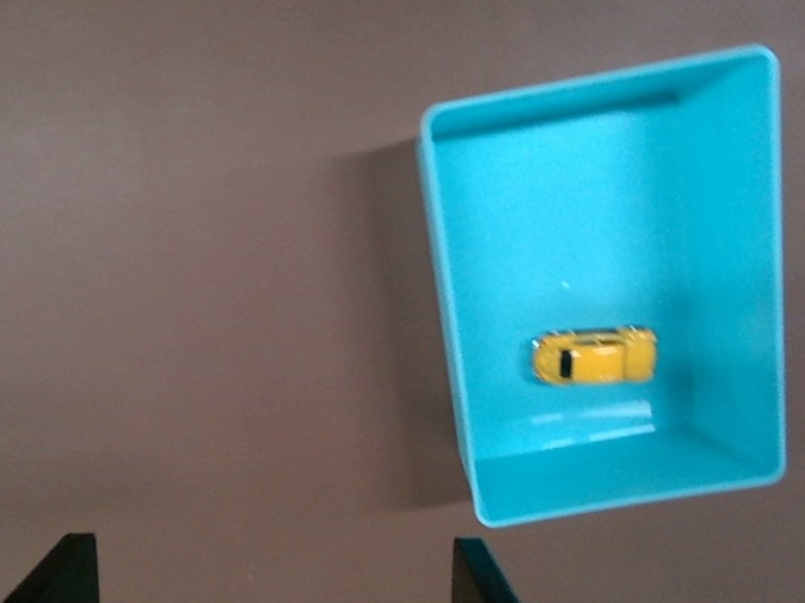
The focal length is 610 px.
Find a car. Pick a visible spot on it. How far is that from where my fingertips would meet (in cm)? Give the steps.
Where the fingertips would meet: pixel (281, 550), depth ≈ 16.4 cm
Car: pixel (608, 354), depth ≈ 52.0 cm
Forward = object depth - fingertip depth = 52.0 - 16.4 = 35.6 cm
Right of the fingertips ≈ 25.8 cm
Down from the fingertips ≈ -3.8 cm
Total distance = √(forward² + right² + down²) = √(35.6² + 25.8² + (-3.8)²) = 44.1 cm
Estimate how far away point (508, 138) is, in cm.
51.3
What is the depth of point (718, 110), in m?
0.464
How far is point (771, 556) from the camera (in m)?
0.593
